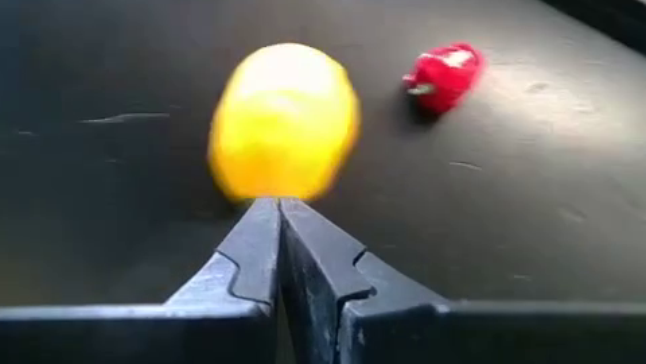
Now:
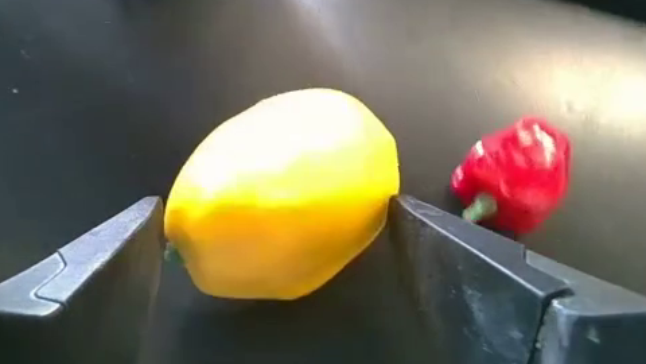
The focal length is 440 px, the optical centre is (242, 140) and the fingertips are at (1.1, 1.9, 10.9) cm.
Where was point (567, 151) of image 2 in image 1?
[482, 63]
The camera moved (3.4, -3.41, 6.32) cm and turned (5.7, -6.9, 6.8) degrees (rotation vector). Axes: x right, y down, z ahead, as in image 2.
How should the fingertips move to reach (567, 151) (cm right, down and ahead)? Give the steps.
Same point in image 1: (482, 63)
Lens distortion: small
Corrected for the turn = (482, 63) rotated by (-5.7, 6.9, -6.8) degrees = (542, 71)
Disparity in y = 71 − 151 = -80 px
Pixels from centre = 71 − 140 = -69 px
Depth = (focal length × move down − pixels from centre × move ahead) / disparity = (440 × (-3.41) − (-69) × 6.32) / (-80) = (-1500.4 − (-436.08)) / (-80) = -1064.32 / (-80) = 13.3 cm
Right of the camera ≈ 10.0 cm
Down from the camera ≈ 0.3 cm
Offset = (right, down, depth) − fingertips = (10.0, 0.3, 13.3) − (1.1, 1.9, 10.9) = (8.9, -1.6, 2.4) cm
Between the fingers? no
